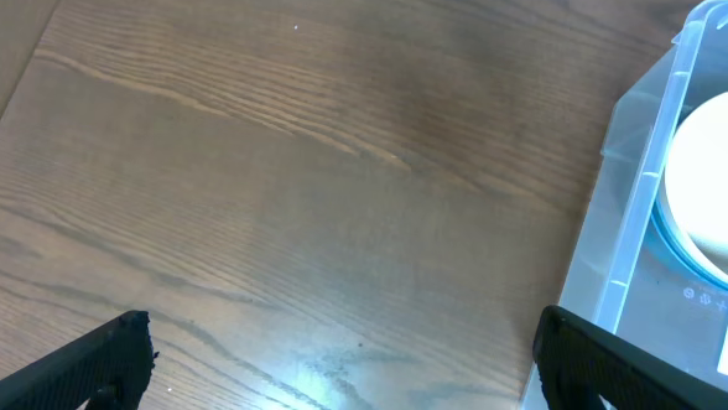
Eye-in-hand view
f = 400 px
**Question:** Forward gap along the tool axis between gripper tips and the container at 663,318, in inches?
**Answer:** The container at 663,318 is 8.4 in ahead.

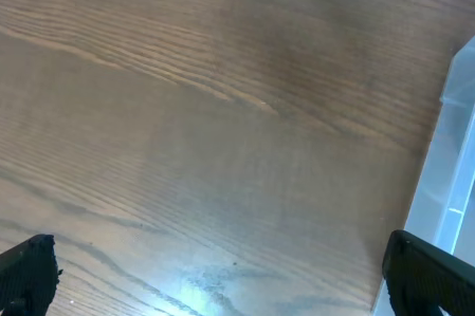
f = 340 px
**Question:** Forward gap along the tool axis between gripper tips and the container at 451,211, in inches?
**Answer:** The container at 451,211 is 5.5 in ahead.

